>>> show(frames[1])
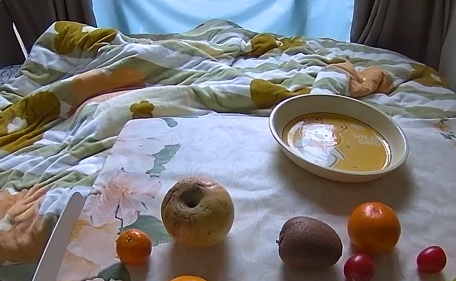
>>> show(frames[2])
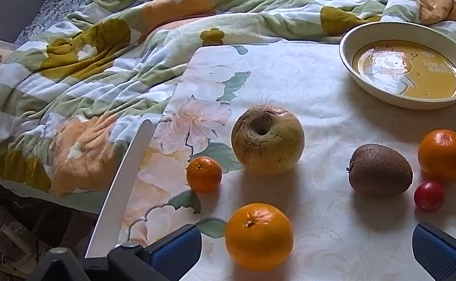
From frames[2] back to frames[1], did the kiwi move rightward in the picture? no
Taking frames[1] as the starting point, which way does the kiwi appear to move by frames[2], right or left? right
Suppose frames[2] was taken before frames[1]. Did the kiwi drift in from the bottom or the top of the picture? the top
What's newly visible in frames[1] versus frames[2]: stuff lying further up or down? up
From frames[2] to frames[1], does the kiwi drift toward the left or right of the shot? left
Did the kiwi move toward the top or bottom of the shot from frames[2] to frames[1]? bottom
